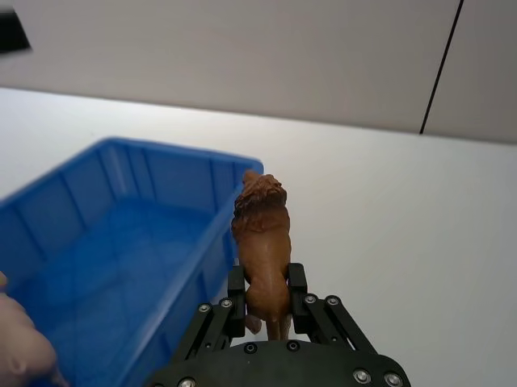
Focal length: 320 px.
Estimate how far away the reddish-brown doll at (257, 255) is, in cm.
17.2
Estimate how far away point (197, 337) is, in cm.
12.8
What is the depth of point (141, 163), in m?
0.33
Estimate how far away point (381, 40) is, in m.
0.43
